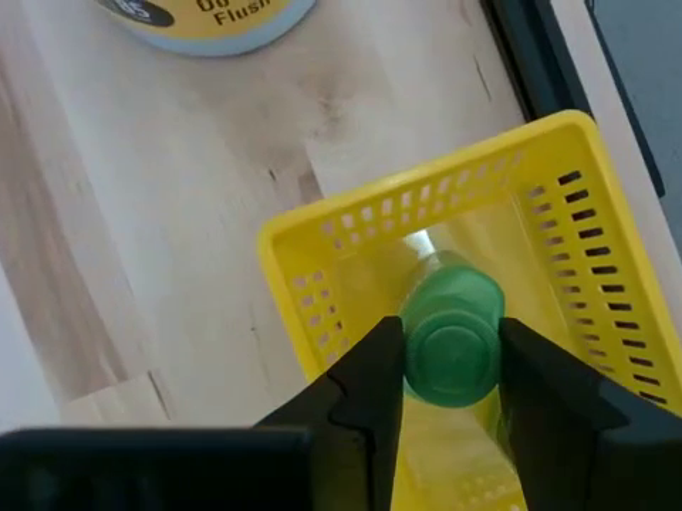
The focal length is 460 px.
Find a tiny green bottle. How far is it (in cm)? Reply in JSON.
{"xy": [452, 334], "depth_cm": 9.5}
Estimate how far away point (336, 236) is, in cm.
16.6
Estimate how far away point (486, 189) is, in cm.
18.0
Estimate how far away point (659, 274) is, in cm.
20.2
